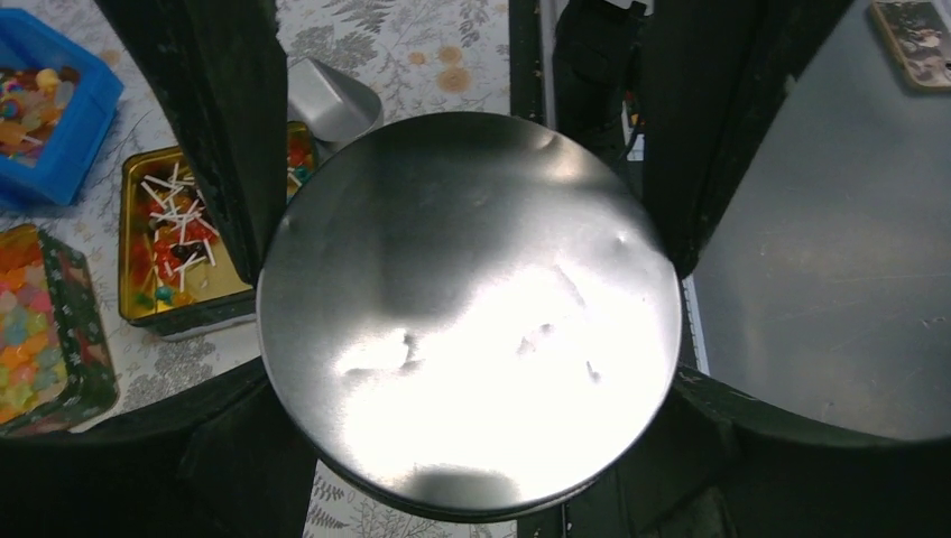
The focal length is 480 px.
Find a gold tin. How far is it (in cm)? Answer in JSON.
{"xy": [219, 305], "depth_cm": 38.8}
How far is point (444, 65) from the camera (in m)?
0.564
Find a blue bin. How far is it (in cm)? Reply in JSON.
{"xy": [37, 47], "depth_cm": 46.4}
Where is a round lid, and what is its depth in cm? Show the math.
Position in the image: (470, 294)
Opposite edges: (342, 151), (593, 476)
Size in the image = √((593 - 342)² + (476 - 151)²) = 411 px
Actual size ≈ 7.9 cm
Depth = focal length · actual size / size in the image = 480 · 7.9 / 411 = 9.2 cm
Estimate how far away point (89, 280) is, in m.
0.441
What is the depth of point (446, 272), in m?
0.091
